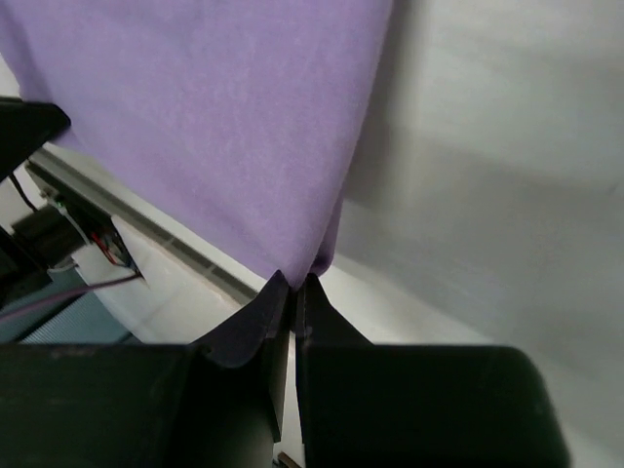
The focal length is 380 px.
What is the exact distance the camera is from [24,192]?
1.814 ft

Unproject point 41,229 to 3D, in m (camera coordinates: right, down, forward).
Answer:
(-0.302, -0.011, 0.422)

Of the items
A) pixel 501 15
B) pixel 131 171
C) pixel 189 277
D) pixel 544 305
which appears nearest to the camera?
pixel 501 15

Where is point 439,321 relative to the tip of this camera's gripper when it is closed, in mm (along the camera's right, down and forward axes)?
(62, 19, 17)

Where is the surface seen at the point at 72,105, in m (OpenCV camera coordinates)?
(-0.154, -0.086, 0.243)

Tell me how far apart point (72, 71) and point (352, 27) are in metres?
0.201

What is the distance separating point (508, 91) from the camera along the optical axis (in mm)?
92

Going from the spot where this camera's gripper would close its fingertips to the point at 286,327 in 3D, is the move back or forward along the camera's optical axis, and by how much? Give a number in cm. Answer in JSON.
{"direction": "back", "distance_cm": 3.2}

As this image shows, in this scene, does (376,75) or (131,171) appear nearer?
(376,75)

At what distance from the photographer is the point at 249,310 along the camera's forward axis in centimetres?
10.2

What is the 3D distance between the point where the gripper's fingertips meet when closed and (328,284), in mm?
60

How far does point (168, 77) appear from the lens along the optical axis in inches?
6.53

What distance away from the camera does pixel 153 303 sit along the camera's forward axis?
50.9cm

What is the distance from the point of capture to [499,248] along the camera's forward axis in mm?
122

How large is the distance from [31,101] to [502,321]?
306mm

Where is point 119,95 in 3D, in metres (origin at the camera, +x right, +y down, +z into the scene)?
(-0.103, -0.077, 0.202)

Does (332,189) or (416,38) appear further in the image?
(332,189)

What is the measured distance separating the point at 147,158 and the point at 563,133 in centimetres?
20.6

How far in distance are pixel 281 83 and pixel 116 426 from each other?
115 mm

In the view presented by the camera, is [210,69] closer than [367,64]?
No

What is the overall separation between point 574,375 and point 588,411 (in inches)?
0.80

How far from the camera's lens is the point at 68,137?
0.265 m

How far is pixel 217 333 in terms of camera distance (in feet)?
0.283

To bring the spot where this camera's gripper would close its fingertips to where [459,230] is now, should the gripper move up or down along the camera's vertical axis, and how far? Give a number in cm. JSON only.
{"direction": "up", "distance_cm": 2.0}

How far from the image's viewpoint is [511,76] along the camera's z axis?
0.295 ft

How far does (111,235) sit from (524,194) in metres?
0.416

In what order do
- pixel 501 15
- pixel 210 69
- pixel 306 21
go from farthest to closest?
pixel 210 69
pixel 306 21
pixel 501 15
